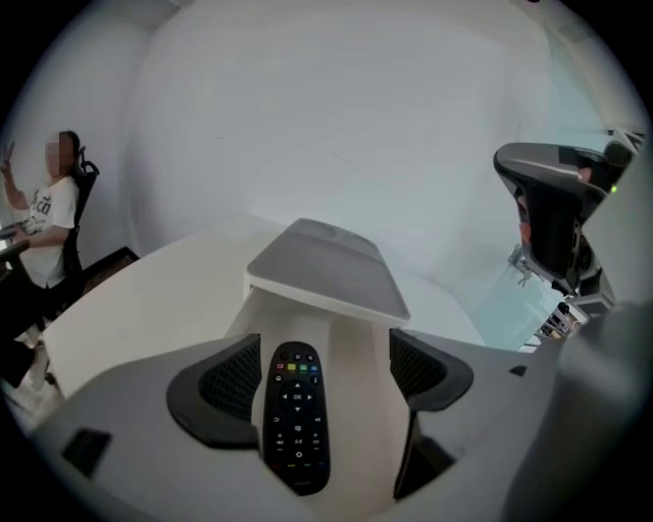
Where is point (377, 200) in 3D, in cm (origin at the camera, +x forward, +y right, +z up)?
(43.8, 14.9, 18.2)

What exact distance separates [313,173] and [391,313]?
43.4 centimetres

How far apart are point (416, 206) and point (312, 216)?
1.085 ft

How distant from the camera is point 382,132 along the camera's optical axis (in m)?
0.351

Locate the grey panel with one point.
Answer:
[327,265]

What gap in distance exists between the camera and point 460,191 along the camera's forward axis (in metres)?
0.376

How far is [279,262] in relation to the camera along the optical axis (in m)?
0.187

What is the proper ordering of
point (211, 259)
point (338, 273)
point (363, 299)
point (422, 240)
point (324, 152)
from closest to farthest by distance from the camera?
point (363, 299), point (338, 273), point (211, 259), point (324, 152), point (422, 240)

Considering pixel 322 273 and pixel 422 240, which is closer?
pixel 322 273

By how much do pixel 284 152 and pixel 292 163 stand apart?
0.152 ft

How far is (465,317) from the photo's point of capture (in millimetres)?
399

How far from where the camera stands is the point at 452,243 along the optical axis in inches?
17.65

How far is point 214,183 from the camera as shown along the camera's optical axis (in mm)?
479

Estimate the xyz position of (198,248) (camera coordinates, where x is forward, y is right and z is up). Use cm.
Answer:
(30.2, -30.7, 2.9)

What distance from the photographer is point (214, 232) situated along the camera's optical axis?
0.370 meters

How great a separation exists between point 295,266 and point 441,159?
0.517m

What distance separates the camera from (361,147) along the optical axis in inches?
14.93

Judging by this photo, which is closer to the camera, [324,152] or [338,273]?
[338,273]

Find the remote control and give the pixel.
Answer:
(296, 413)
